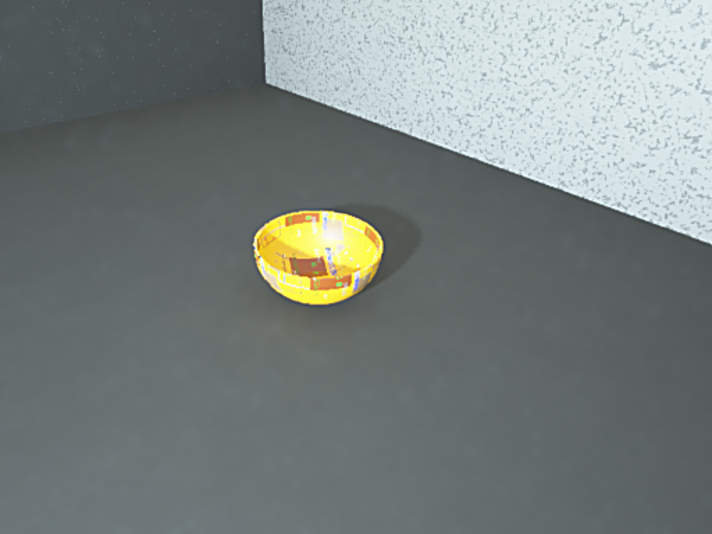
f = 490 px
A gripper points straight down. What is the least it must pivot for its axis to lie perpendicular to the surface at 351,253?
50 degrees
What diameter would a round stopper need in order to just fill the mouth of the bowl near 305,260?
16 cm
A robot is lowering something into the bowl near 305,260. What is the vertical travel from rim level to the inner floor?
7 cm
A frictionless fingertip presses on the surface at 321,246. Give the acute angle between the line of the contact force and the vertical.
49 degrees
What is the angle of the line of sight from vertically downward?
55 degrees
